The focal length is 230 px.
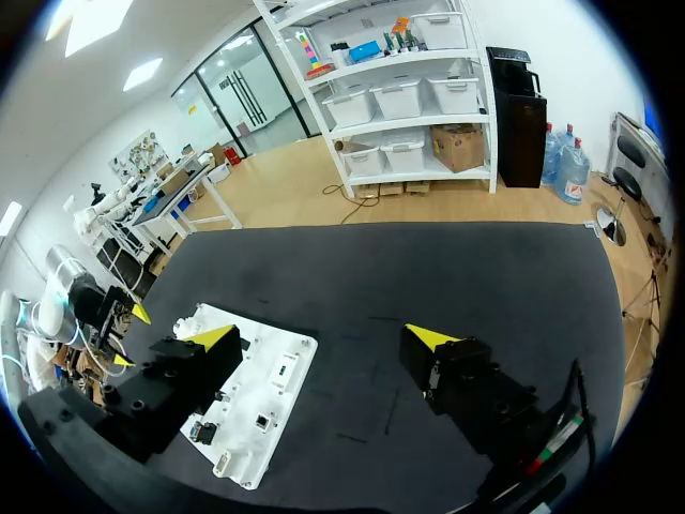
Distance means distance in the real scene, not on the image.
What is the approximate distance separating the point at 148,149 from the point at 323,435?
376.6cm

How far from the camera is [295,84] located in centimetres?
239.4

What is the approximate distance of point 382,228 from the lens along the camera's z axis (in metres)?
0.391

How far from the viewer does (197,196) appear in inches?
125.42

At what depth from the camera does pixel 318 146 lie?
2679mm

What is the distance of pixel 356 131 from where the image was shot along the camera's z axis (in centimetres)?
129.6

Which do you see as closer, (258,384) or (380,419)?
(380,419)

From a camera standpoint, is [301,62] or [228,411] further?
[301,62]

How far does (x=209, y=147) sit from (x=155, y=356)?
13.873 ft

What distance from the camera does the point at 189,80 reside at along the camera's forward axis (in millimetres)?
2256

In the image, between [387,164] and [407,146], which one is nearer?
[407,146]

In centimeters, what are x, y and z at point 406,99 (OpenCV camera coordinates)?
(42.1, -84.8, 100.6)

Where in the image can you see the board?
(282, 368)

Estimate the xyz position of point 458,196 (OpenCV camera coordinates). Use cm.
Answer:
(84.1, -35.9, 129.3)

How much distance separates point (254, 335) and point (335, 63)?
1.437 meters

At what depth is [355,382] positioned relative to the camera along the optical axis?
0.236 metres

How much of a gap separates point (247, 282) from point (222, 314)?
0.084 m

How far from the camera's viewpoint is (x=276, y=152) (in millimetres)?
3125
